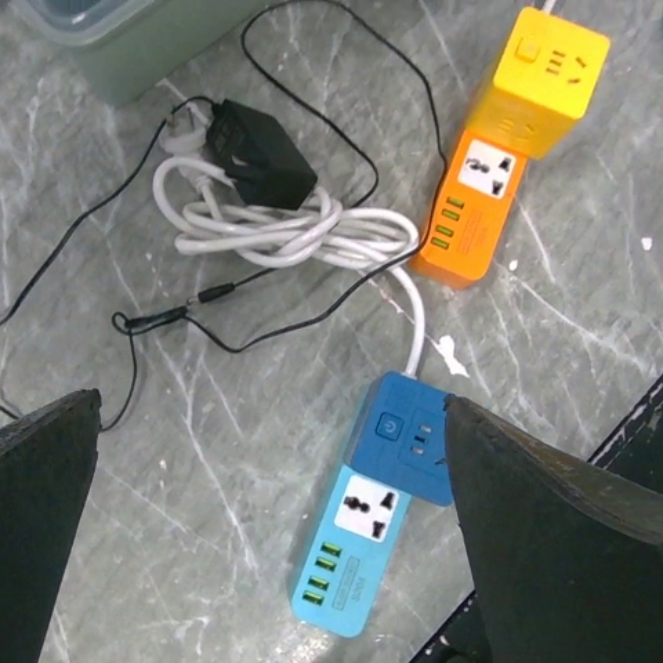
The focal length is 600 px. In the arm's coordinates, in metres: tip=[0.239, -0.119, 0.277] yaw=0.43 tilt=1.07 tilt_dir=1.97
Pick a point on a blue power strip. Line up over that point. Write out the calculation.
Blue power strip: at (346, 560)
Where the gripper would land: (262, 429)
Error right in the picture ≈ 0.054 m
Error up in the picture ≈ -0.081 m
Picture right, in the arm's axes = (cos(yaw), sin(yaw)) = (cos(0.43), sin(0.43)) = (0.909, 0.417)
Picture up, in the arm's axes = (-sin(yaw), cos(yaw)) = (-0.417, 0.909)
Move = error right × picture right + error up × picture up = 0.054 × (0.909, 0.417) + (-0.081) × (-0.417, 0.909) = (0.083, -0.051) m
Target = tip + move = (0.239, -0.119) + (0.083, -0.051) = (0.322, -0.170) m
Distance to move = √(0.083² + (-0.051)²) = 0.097 m
Already lined up (within 0.02 m)? 0.097 ≥ 0.02, so no
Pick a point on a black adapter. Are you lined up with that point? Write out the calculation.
Black adapter: at (253, 148)
Where the gripper would land: (262, 429)
Error right in the picture ≈ -0.009 m
Error up in the picture ≈ 0.172 m
Picture right, in the arm's axes = (cos(yaw), sin(yaw)) = (cos(0.43), sin(0.43)) = (0.909, 0.417)
Picture up, in the arm's axes = (-sin(yaw), cos(yaw)) = (-0.417, 0.909)
Move = error right × picture right + error up × picture up = -0.009 × (0.909, 0.417) + 0.172 × (-0.417, 0.909) = (-0.080, 0.153) m
Target = tip + move = (0.239, -0.119) + (-0.080, 0.153) = (0.159, 0.034) m
Distance to move = √((-0.080)² + 0.153²) = 0.173 m
Lined up (within 0.02 m)? 0.173 ≥ 0.02, so no
